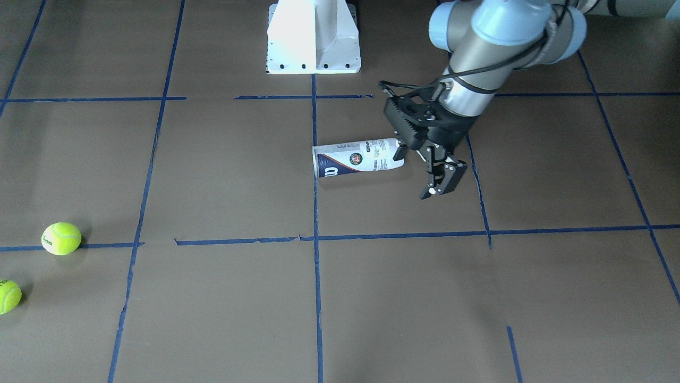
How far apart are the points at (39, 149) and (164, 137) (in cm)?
29.3
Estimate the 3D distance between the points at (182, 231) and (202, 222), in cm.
4.7
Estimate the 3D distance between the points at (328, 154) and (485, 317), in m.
0.491
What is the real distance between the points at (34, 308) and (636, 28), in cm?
179.2
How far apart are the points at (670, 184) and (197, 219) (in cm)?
117.0
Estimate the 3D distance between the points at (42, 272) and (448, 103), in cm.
87.6
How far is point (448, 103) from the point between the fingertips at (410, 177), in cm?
18.4
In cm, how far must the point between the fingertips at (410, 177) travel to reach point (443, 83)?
20.9
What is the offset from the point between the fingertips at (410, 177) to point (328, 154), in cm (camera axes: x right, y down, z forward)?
-15.4, -6.1, 18.7
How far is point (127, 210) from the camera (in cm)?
84.2
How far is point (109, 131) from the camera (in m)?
0.922
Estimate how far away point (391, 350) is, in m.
0.744
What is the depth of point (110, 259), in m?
0.791
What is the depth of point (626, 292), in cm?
81.3
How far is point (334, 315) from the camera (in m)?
0.764
